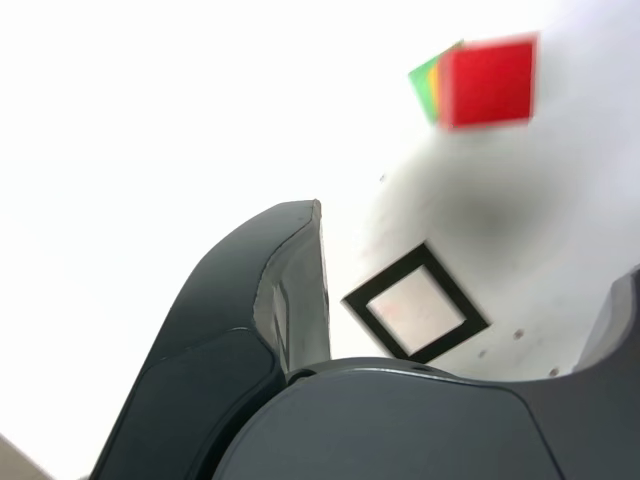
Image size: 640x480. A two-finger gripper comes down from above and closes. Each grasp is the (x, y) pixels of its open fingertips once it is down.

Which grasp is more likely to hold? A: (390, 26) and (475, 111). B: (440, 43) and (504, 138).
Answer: B

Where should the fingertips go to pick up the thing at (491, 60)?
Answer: [[424, 96], [536, 79]]

